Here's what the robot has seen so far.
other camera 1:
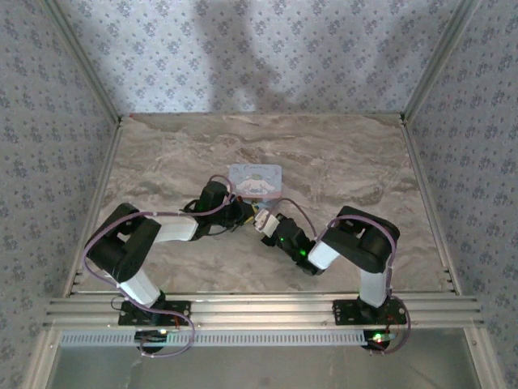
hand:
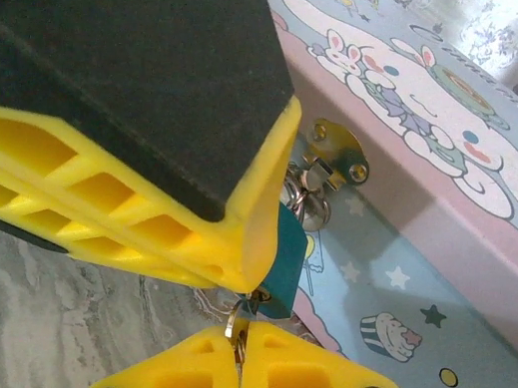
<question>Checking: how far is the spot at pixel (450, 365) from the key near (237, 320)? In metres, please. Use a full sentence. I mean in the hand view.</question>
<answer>From the spot at pixel (450, 365) to the key near (237, 320) it is 0.062 metres.</answer>
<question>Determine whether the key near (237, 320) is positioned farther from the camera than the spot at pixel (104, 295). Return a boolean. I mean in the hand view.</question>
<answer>false</answer>
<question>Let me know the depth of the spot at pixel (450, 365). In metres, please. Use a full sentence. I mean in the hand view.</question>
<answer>Looking through the camera, the spot at pixel (450, 365) is about 0.107 metres away.</answer>
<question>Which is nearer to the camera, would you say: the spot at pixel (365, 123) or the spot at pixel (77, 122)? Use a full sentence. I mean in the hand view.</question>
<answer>Of the spot at pixel (77, 122) and the spot at pixel (365, 123), the one nearer the lens is the spot at pixel (77, 122).</answer>
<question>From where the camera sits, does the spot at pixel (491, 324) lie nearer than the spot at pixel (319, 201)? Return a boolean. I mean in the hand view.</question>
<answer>true</answer>
